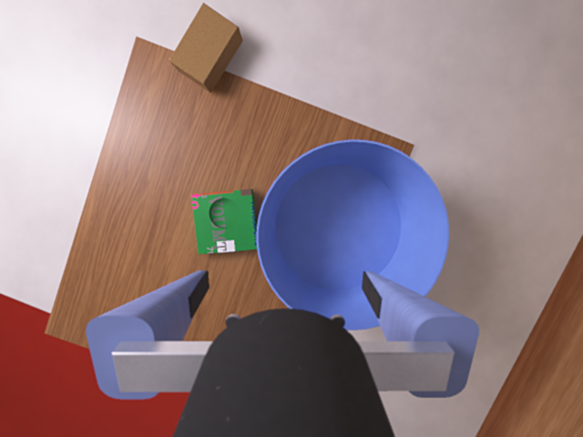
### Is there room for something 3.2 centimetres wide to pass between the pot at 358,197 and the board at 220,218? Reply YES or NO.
NO

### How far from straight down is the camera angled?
5°

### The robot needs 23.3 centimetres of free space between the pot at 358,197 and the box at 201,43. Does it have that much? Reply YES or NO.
NO

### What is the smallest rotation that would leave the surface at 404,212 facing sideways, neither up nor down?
12°

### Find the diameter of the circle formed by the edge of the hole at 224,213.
3.4 centimetres

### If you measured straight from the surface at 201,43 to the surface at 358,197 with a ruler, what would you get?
22.7 centimetres

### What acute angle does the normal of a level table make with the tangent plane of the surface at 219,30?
90°

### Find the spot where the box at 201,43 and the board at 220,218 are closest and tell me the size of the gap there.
10.9 centimetres

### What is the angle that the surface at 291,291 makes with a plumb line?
8°

